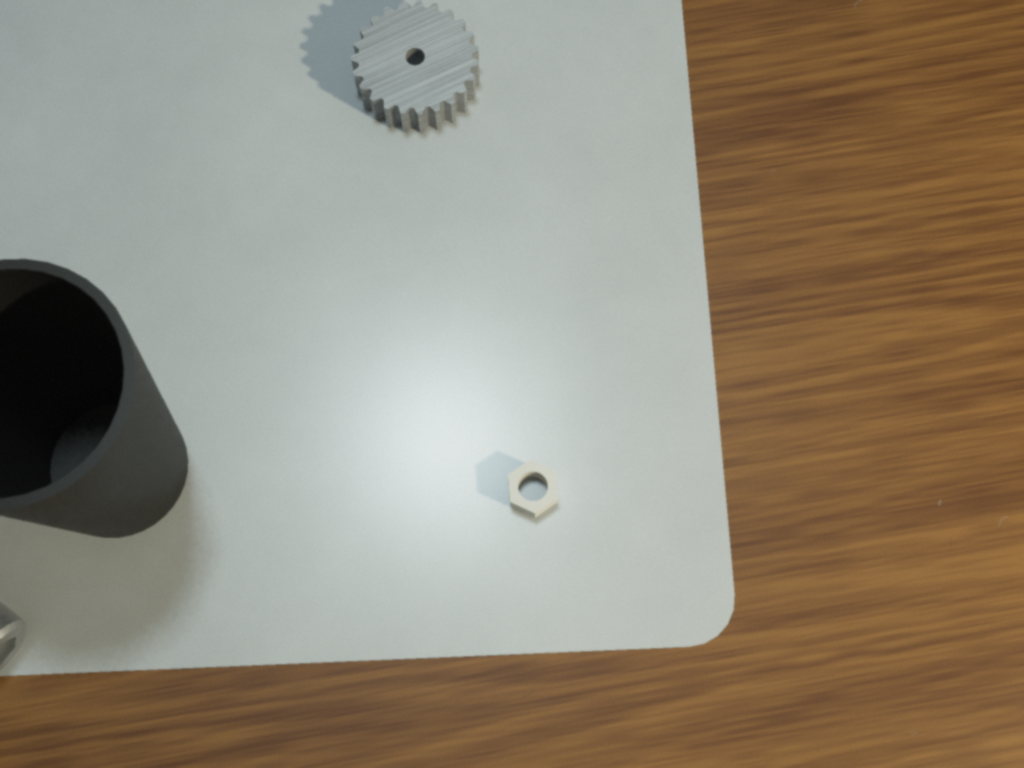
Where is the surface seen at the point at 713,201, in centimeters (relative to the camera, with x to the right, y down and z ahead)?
(7.4, -6.7, 47.8)

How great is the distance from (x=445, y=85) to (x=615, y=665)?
213 millimetres

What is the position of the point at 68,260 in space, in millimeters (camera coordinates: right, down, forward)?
(-159, -44, 470)

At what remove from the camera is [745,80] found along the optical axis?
492mm

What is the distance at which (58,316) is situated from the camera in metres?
0.384

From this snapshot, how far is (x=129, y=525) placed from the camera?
42.2 centimetres

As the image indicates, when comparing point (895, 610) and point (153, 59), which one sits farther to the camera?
point (153, 59)

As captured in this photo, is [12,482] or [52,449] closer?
[12,482]

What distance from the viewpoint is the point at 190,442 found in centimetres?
45.1

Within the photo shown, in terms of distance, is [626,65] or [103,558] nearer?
[103,558]

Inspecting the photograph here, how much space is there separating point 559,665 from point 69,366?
0.186m

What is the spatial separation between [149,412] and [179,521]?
0.083m

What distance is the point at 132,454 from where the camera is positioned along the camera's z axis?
36.5cm

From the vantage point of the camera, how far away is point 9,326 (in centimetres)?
38.4

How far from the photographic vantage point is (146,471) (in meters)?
0.389

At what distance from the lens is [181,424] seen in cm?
45.3

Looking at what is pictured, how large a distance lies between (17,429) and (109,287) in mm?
70
